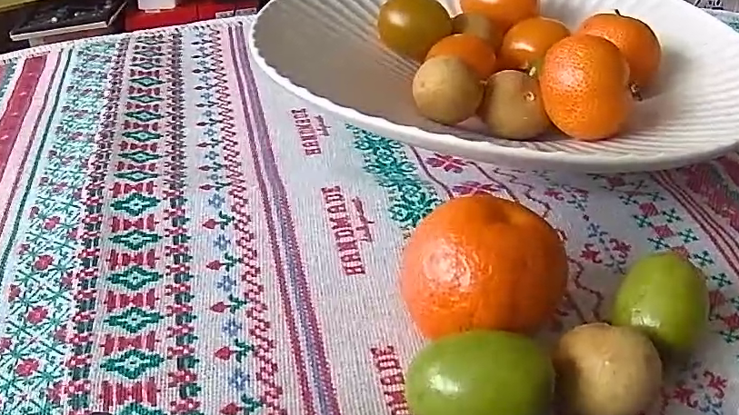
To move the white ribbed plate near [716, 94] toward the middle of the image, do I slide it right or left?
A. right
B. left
B.

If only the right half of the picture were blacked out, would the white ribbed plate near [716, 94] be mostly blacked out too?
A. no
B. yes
B.

